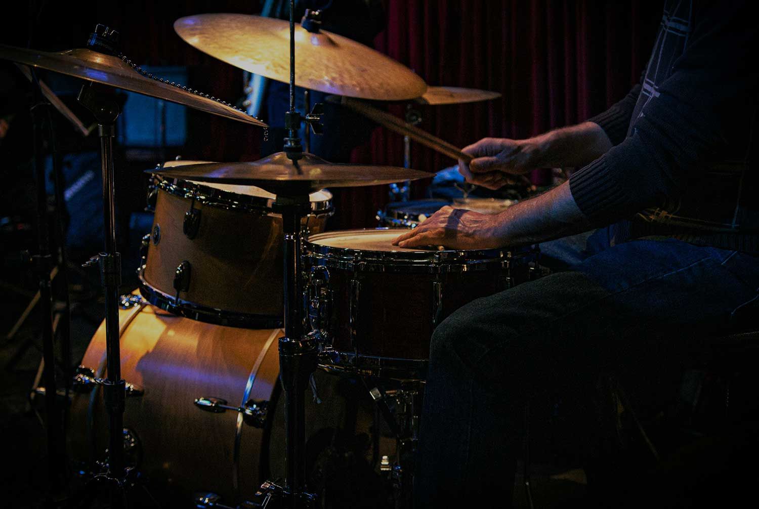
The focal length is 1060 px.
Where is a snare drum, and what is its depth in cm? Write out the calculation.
Pixel: (394, 295)
Edge pixels: (308, 315), (531, 265)
Span in pixels = sqrt((531 - 308)^2 + (315 - 265)^2) = 229 px
Real span ≈ 37.0 cm
Depth = focal length * real span / span in pixels = 1060 * 37.0 / 229 = 171.3 cm
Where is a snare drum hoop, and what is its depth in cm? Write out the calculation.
Pixel: (408, 257)
Edge pixels: (307, 253), (526, 255)
Span in pixels = sqrt((526 - 307)^2 + (255 - 253)^2) = 219 px
Real span ≈ 34.9 cm
Depth = focal length * real span / span in pixels = 1060 * 34.9 / 219 = 168.9 cm
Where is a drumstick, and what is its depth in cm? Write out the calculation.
Pixel: (405, 129)
Edge pixels: (343, 98), (470, 161)
Span in pixels = sqrt((470 - 343)^2 + (161 - 98)^2) = 142 px
Real span ≈ 25.0 cm
Depth = focal length * real span / span in pixels = 1060 * 25.0 / 142 = 186.6 cm
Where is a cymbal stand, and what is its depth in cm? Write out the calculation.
Pixel: (47, 296)
Edge pixels: (35, 77), (56, 490)
Span in pixels = sqrt((56 - 35)^2 + (490 - 77)^2) = 414 px
Real span ≈ 78.7 cm
Depth = focal length * real span / span in pixels = 1060 * 78.7 / 414 = 201.5 cm
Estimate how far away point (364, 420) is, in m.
1.92
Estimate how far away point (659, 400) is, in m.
2.37
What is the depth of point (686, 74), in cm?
149.9
